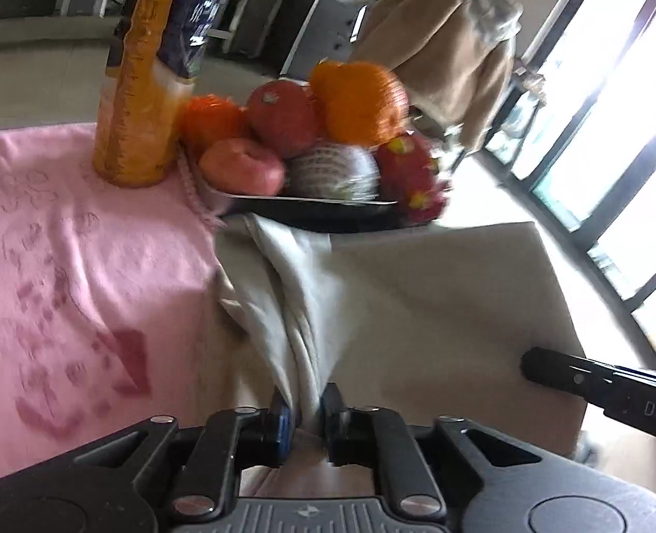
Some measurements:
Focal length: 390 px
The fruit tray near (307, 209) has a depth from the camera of 38 cm.
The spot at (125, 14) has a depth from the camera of 23 cm.
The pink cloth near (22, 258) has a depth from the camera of 24 cm.
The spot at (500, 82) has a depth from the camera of 142 cm.
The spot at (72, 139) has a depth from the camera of 37 cm.
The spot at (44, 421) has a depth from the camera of 18 cm.
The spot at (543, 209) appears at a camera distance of 234 cm.
